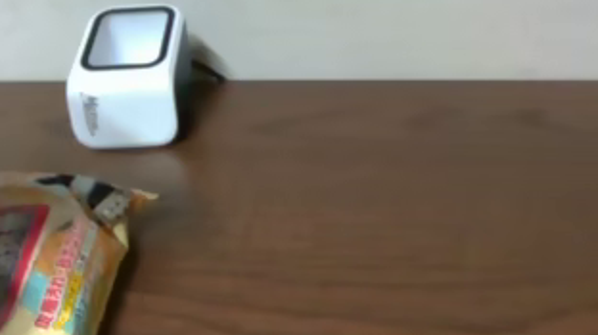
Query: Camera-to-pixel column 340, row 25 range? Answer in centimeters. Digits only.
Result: 59.0
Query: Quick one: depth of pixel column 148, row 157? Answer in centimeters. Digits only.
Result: 50.8
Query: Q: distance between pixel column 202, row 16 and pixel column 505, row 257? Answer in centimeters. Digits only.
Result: 38.0
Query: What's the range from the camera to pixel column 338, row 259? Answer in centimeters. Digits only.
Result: 38.0
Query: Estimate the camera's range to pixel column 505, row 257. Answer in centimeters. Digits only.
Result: 36.8
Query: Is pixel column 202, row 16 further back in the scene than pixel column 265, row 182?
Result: yes
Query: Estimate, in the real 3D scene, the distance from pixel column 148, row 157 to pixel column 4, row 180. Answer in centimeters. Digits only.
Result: 14.0
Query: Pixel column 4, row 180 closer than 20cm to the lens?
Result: no
